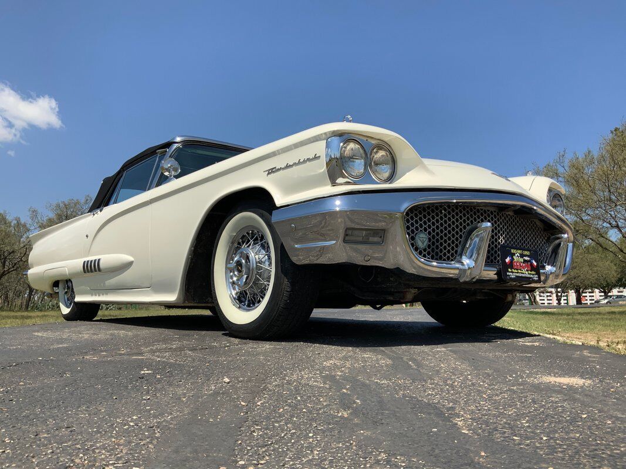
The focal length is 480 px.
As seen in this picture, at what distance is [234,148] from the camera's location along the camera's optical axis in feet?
16.6

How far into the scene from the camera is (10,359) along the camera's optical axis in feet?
8.50

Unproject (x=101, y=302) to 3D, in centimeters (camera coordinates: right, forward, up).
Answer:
(-224, 507, -72)

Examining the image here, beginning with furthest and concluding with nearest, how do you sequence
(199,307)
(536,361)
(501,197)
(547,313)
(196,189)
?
(547,313)
(199,307)
(196,189)
(501,197)
(536,361)

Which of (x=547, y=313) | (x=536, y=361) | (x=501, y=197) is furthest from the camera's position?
(x=547, y=313)

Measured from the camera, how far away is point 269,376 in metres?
2.07

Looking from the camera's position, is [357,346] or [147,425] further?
[357,346]

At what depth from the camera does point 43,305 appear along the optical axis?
2941 cm

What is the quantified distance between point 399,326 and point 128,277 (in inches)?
101

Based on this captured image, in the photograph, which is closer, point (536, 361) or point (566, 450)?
point (566, 450)

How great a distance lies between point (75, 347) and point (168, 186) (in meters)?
1.50

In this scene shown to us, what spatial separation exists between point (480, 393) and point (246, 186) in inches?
77.2

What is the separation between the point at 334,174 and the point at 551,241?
6.08 ft

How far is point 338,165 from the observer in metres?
2.69

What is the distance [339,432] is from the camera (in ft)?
4.58

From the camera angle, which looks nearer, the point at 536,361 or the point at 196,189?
the point at 536,361

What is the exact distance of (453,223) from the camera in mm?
2947

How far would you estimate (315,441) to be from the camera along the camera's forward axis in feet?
4.37

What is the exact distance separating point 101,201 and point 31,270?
5.77 ft

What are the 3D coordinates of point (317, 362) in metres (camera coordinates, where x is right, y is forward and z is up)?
(0.02, 2.34, -0.63)

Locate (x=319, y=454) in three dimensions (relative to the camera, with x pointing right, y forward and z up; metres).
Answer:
(0.02, 1.25, -0.57)

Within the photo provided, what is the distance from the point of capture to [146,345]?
119 inches

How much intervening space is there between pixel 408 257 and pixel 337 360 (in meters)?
0.72
